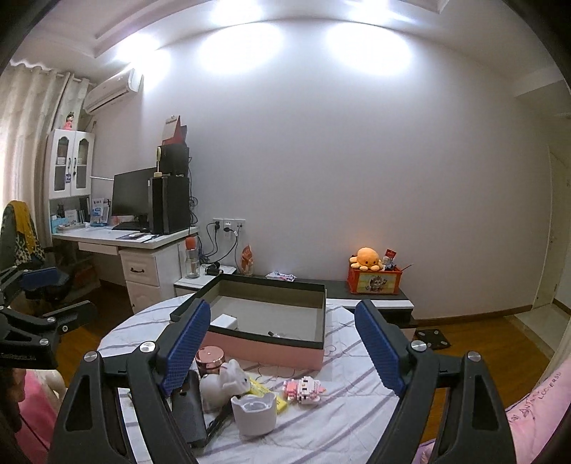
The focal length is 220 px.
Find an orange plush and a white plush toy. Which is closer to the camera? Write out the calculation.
Orange plush: at (365, 260), depth ~ 125.1 cm
White plush toy: at (217, 387), depth ~ 23.1 cm
Depths: 23.1 < 125.1
Answer: white plush toy
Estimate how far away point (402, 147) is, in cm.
124.8
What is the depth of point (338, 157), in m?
1.331
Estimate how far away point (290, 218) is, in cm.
146.1
